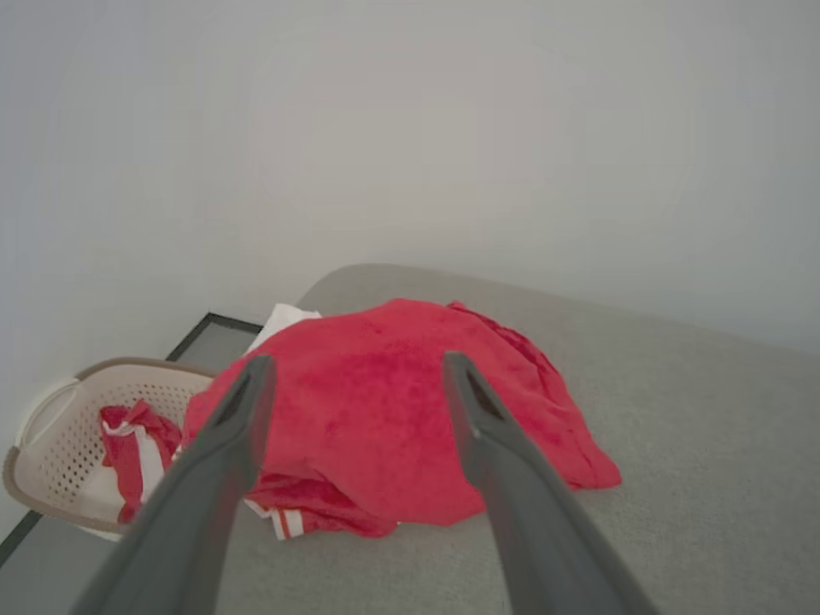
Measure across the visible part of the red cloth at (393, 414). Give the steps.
Actual size ~ 15.4 cm
Edges: (369, 309), (419, 522)
Apparent size = sqrt((419 - 369)**2 + (522 - 309)**2) = 219 px
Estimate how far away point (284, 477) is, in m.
0.271
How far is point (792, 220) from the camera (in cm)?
46.5
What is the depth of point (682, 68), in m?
0.412
